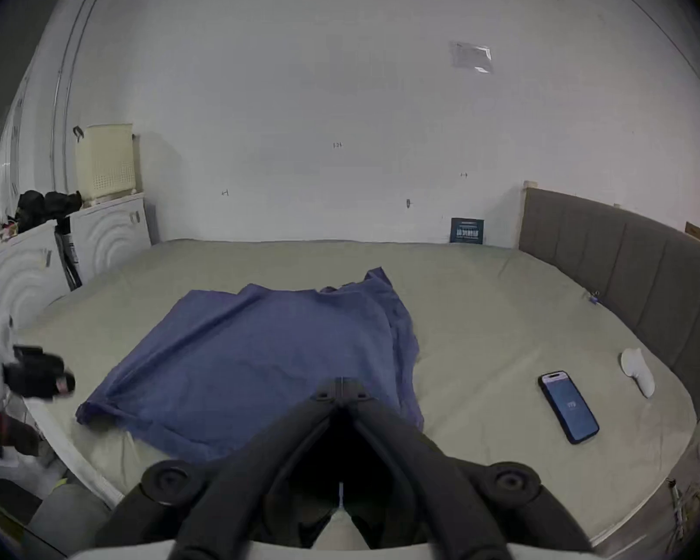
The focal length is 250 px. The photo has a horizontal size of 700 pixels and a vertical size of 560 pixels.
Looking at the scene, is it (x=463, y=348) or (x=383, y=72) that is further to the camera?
(x=383, y=72)

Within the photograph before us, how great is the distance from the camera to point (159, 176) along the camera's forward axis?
1.204 meters

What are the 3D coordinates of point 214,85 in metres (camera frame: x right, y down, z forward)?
(-0.756, -1.085, 0.955)

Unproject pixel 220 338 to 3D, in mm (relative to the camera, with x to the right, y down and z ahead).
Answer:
(-272, 125, 465)

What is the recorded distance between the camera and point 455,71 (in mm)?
840

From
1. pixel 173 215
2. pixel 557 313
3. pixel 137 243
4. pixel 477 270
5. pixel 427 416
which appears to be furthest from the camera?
pixel 173 215

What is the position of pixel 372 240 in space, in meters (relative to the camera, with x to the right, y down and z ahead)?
(0.115, -0.201, 1.236)

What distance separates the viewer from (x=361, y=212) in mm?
1188

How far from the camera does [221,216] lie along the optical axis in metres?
1.272

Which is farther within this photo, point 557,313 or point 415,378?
point 557,313

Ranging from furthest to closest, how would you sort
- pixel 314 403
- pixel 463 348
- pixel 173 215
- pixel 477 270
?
1. pixel 173 215
2. pixel 477 270
3. pixel 463 348
4. pixel 314 403

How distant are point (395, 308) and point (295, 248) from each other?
2.198ft

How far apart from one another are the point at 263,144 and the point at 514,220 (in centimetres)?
137.9

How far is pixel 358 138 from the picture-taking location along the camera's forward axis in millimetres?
1045

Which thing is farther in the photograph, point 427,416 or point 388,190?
point 388,190

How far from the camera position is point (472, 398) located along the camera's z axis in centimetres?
33.7

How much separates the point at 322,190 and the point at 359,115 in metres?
0.417

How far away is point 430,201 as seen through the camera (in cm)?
113.0

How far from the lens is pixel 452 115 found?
3.093 ft

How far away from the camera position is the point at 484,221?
113.0 cm

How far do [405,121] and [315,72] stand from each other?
51.0 cm

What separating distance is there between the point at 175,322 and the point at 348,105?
1.132 meters

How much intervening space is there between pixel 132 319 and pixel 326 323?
552mm
